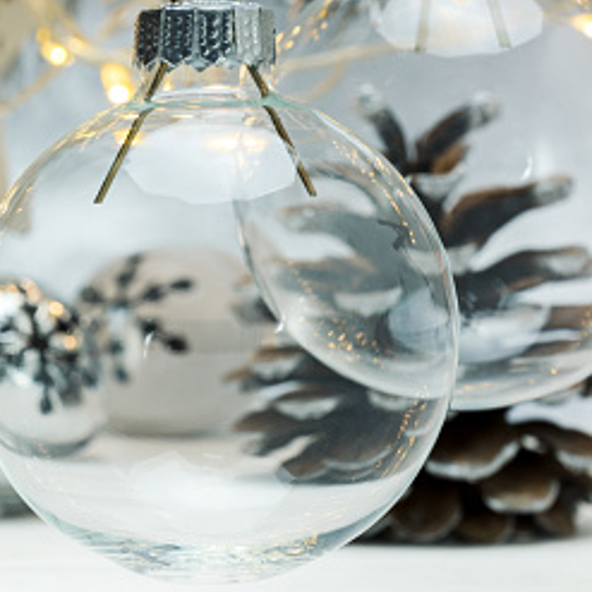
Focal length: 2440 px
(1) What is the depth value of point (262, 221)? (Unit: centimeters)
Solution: about 34.7 centimeters
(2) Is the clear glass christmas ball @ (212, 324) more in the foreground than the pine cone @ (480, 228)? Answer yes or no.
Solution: yes
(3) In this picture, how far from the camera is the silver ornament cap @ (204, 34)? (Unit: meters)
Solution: about 0.361 meters
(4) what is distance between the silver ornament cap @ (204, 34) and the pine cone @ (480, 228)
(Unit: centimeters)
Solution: about 8.2 centimeters
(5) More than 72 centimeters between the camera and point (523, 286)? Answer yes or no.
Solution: no
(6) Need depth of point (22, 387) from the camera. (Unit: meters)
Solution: about 0.355 meters
